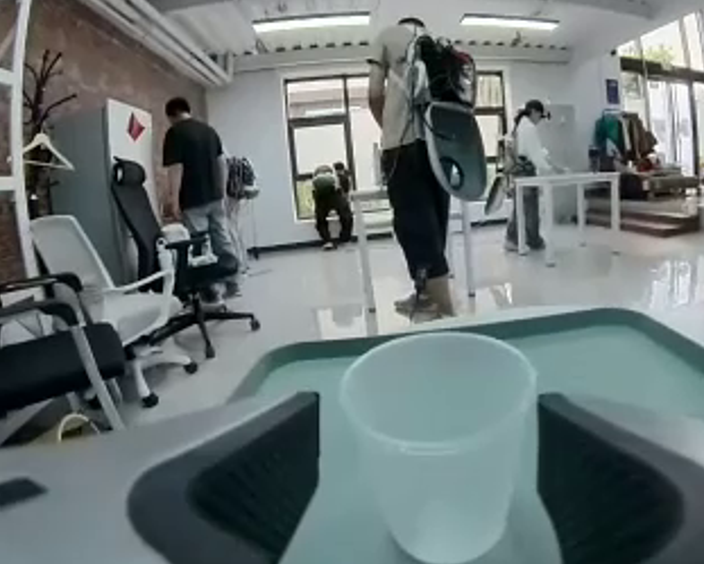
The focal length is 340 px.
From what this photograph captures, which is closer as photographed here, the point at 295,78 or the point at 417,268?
the point at 417,268

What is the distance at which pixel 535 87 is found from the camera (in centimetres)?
401.7

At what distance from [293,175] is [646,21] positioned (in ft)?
17.25

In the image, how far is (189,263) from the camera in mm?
1878

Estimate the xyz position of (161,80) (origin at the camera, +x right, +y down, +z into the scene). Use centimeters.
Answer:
(-224.9, -216.5, 331.9)

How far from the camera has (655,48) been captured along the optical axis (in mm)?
3073

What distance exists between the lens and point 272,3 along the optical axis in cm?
292.1

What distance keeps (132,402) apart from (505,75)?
5305 mm

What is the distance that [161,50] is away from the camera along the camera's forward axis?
3065 mm

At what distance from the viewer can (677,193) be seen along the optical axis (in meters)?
3.61

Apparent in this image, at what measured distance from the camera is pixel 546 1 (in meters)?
2.43

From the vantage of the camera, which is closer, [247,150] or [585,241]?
[585,241]

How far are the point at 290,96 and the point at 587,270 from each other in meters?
4.33

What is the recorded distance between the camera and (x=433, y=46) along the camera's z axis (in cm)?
121.7

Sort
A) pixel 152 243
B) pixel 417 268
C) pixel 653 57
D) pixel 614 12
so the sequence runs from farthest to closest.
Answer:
pixel 653 57 > pixel 614 12 > pixel 152 243 > pixel 417 268

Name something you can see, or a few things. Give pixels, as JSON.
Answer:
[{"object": "cup", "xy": [438, 445]}]

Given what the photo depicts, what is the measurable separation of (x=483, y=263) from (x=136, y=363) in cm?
267.1

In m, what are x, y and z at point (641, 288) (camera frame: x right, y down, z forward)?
(1.904, 0.112, 1.792)
